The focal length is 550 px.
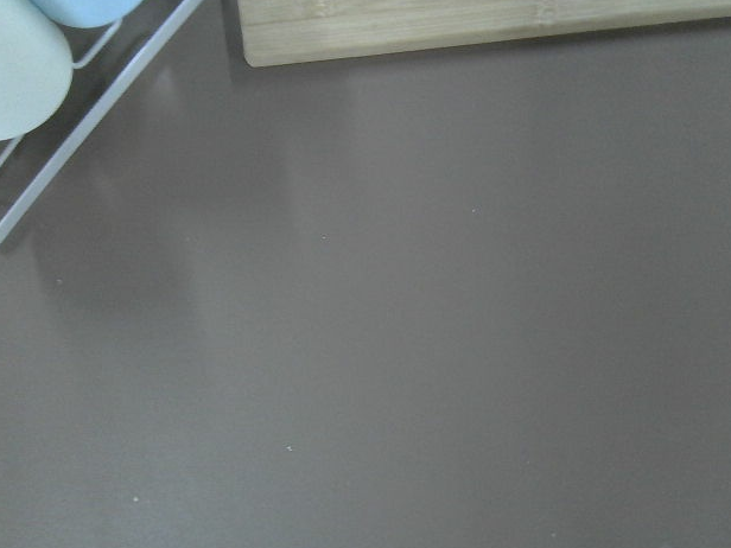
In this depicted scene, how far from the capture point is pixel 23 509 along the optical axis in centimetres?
37.8

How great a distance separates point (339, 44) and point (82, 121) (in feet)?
0.56

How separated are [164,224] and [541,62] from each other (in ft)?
0.88

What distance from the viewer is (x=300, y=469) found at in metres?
0.38

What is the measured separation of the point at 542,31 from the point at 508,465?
28.5 centimetres

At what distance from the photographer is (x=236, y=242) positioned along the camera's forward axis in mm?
367

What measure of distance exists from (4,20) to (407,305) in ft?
0.86

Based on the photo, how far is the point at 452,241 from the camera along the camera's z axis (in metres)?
0.37

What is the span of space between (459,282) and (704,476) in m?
0.22

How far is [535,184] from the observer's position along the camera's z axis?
1.195 ft

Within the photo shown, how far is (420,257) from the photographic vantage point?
0.37 metres

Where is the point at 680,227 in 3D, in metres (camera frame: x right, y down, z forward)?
(0.210, -0.031, 0.366)

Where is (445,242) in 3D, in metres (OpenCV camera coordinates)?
(0.053, -0.021, 0.367)

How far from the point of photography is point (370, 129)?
36.2 cm

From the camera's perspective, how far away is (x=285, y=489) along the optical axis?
377mm

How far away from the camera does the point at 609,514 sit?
1.242ft

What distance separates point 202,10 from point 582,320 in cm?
32.3

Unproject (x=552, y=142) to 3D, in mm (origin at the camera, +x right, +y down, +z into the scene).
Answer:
(123, -86, 363)
